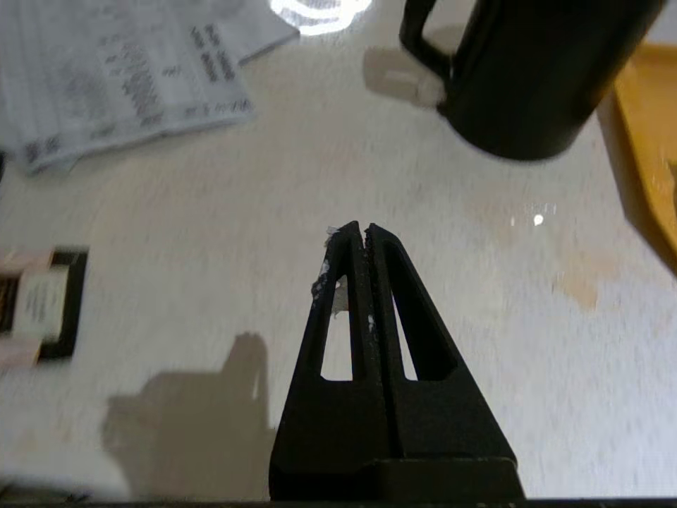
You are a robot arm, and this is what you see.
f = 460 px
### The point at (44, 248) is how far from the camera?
About 34.5 cm.

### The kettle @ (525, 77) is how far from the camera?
About 35.7 cm.

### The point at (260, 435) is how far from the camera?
About 29.7 cm.

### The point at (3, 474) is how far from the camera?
About 27.8 cm.

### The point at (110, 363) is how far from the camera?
About 31.4 cm.

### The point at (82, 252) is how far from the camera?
About 34.9 cm.

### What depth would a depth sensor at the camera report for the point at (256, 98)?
About 44.3 cm.

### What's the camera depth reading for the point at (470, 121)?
The point at (470, 121) sits about 41.7 cm away.

